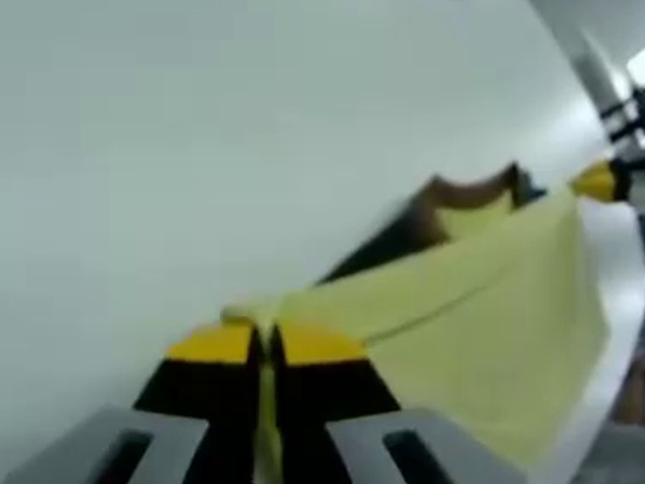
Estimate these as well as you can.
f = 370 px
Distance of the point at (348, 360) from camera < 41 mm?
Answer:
No
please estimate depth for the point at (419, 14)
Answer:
288 mm
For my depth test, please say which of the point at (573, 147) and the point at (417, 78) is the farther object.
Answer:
The point at (573, 147)
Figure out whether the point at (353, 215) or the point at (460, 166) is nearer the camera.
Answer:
The point at (353, 215)
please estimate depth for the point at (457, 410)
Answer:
166 mm
